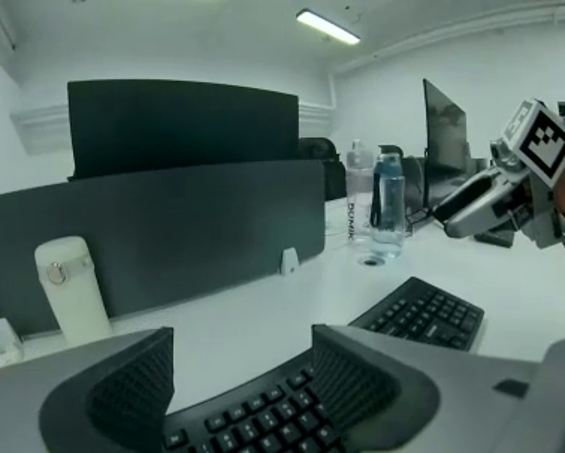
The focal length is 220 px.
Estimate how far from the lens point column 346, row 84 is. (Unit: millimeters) 3786mm.
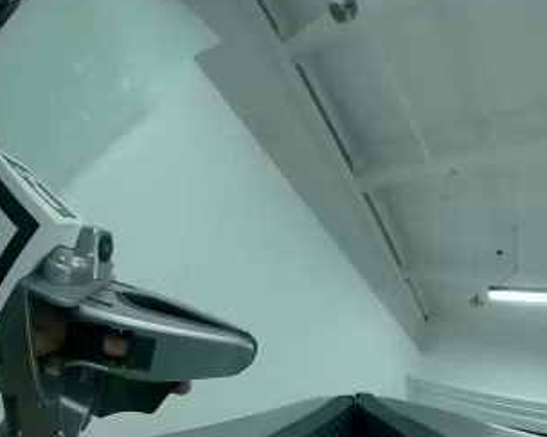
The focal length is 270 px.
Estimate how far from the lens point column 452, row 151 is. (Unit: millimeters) 2005mm.
